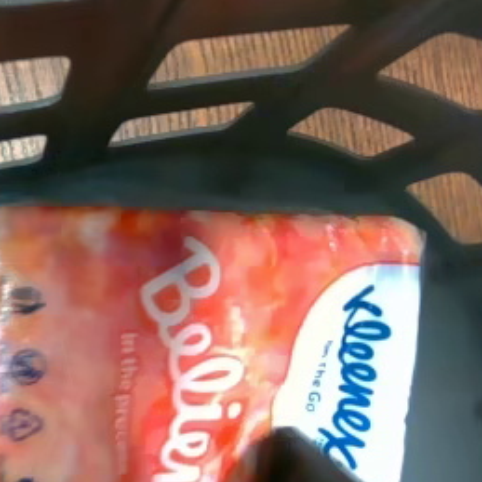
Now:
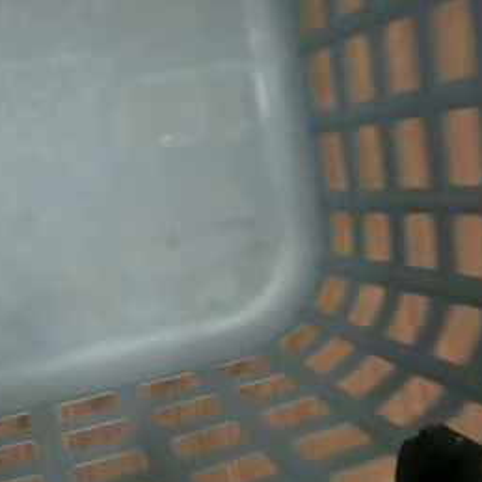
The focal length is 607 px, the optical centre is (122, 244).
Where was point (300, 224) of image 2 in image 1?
out of view
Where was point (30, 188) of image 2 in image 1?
out of view
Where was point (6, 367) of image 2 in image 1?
out of view
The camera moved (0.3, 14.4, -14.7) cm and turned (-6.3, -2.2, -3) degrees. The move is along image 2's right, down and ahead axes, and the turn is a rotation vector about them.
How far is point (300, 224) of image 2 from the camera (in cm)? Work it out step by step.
Match in image 1: out of view, so can't triangulate
Depth ≈ 27.6 cm
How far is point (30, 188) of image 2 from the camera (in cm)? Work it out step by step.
Match in image 1: out of view, so can't triangulate
Depth ≈ 26.0 cm
